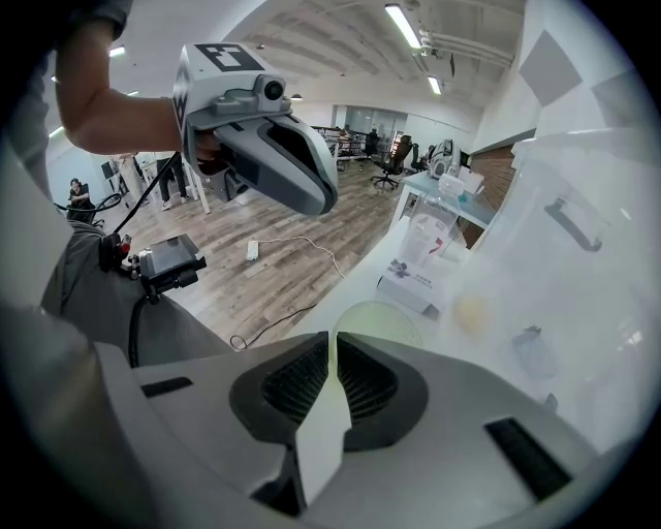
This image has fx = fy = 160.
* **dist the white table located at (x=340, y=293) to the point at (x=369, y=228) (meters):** 1.7
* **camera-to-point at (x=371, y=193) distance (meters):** 2.8
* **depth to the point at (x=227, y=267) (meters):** 1.2
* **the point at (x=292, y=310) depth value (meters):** 1.0
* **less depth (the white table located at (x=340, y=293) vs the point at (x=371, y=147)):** white table located at (x=340, y=293)
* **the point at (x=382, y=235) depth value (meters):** 1.8
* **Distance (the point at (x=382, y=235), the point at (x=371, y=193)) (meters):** 1.4
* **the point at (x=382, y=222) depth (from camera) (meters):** 2.0
